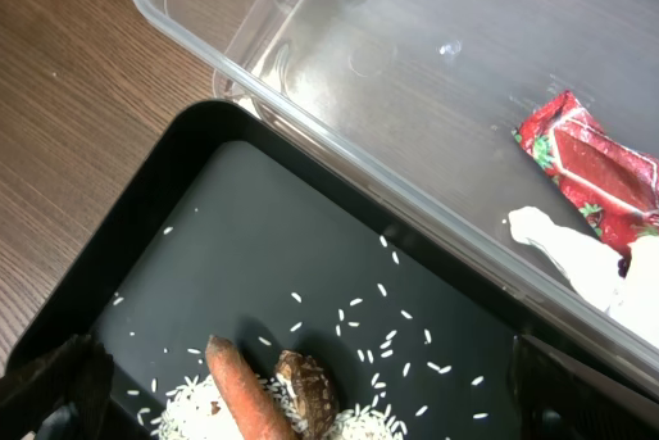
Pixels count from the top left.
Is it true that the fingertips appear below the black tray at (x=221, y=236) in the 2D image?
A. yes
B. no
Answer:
A.
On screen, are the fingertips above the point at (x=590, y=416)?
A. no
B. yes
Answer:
B.
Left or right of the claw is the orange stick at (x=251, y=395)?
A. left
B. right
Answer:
A.
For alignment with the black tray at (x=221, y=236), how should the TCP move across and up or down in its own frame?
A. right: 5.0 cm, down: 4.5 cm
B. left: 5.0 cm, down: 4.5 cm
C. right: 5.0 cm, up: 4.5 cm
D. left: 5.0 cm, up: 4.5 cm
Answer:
B.
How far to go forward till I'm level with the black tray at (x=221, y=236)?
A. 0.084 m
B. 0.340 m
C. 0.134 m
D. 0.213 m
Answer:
C.
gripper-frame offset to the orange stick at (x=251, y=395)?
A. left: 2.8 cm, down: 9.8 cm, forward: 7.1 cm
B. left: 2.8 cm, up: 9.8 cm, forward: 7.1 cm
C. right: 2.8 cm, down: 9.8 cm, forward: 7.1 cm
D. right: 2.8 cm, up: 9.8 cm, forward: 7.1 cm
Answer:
A.
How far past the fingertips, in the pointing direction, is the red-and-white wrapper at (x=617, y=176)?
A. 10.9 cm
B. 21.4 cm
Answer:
A.
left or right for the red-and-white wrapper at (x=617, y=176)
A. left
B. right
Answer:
B.
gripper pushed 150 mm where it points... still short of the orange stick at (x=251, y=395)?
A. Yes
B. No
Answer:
B.
